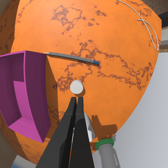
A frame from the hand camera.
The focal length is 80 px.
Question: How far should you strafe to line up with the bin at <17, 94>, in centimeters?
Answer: left: 23.3 centimeters

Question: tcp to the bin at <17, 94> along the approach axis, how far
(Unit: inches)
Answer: 3.7 inches

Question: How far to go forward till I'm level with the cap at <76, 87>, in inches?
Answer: 3.3 inches

